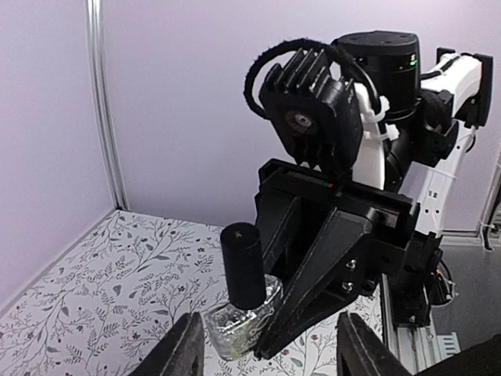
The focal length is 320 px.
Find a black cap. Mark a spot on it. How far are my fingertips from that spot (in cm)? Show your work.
Where the fingertips would meet: pixel (270, 328), depth ≈ 9.4 cm
Black cap: pixel (239, 238), depth ≈ 10.9 cm
Ahead = object depth - fingertip depth = 10.9 - 9.4 = 1.5 cm
Right of the fingertips ≈ -1.1 cm
Down from the fingertips ≈ -2.7 cm
Total distance = sqrt(ahead^2 + right^2 + down^2) = sqrt(1.5^2 + (-1.1)^2 + (-2.7)^2) = 3.3 cm
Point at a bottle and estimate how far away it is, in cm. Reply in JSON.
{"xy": [236, 325], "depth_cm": 12.0}
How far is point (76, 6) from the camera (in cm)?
61.8
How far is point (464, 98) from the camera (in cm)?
36.6
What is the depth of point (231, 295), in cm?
12.0
